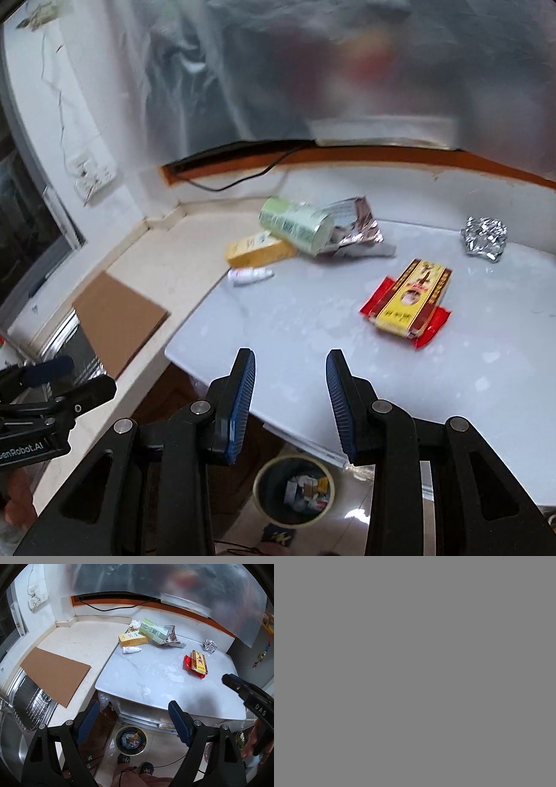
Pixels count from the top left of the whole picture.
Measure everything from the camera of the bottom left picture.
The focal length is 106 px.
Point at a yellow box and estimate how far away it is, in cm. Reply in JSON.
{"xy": [133, 640], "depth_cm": 39.1}
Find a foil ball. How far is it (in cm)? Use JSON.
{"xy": [209, 645], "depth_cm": 40.3}
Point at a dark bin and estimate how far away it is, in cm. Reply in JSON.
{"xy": [130, 740], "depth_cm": 78.2}
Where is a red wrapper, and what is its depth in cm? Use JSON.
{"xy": [187, 664], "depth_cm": 35.4}
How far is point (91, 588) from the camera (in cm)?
33.9
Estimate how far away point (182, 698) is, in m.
0.297
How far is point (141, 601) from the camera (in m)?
0.409
